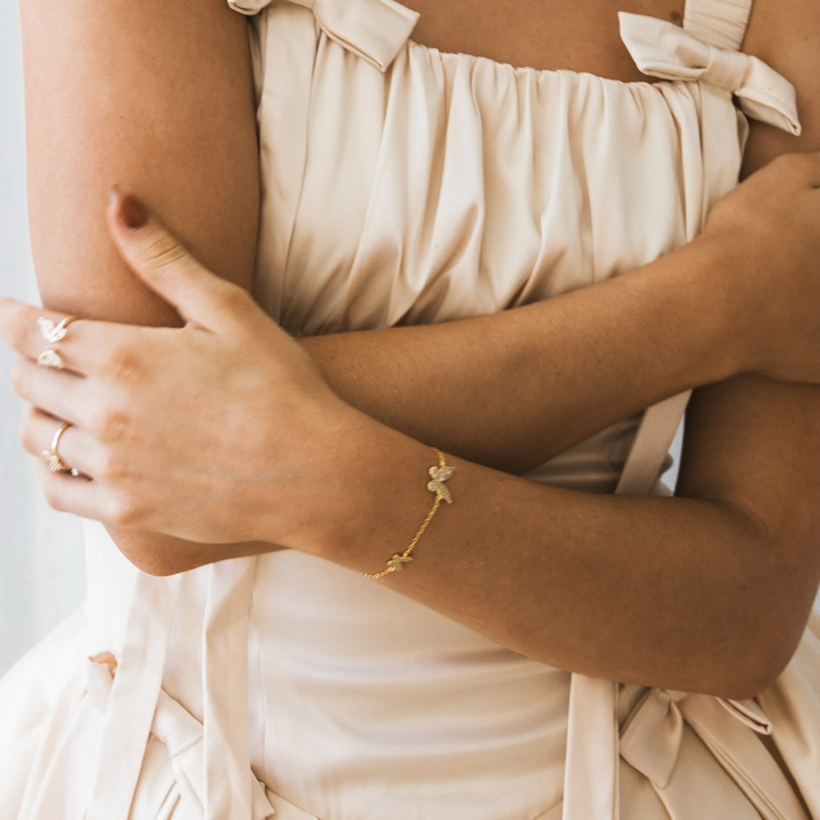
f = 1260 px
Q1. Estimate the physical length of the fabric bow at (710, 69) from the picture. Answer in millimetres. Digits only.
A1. 103

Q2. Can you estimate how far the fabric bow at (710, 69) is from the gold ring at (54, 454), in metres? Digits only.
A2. 0.379

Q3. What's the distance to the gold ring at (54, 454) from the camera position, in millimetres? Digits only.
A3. 525

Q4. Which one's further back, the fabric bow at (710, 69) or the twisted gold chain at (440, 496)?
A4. fabric bow

